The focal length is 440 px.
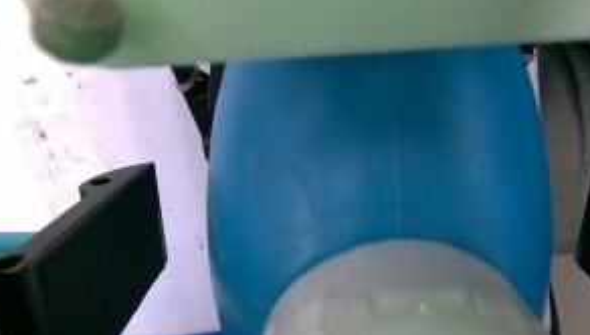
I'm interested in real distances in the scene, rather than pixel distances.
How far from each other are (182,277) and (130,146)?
0.301ft

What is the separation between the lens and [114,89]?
26.2cm

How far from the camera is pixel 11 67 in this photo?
0.262 metres

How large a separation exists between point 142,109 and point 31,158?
7.6 centimetres

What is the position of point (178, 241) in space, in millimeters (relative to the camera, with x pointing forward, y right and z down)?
(287, -73, 47)

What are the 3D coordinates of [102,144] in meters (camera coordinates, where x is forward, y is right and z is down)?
(0.272, -0.114, -0.014)

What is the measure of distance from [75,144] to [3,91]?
0.158ft

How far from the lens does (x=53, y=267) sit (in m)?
0.068

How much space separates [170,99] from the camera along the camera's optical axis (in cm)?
26.1

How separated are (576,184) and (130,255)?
0.357m

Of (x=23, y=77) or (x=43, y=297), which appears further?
(x=23, y=77)

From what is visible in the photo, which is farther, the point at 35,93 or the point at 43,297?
the point at 35,93

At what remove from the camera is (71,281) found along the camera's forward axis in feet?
0.235

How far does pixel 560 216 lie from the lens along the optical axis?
1.128ft

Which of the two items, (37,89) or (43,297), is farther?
(37,89)

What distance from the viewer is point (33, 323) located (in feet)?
0.212

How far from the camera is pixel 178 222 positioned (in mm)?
283

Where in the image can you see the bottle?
[378,170]
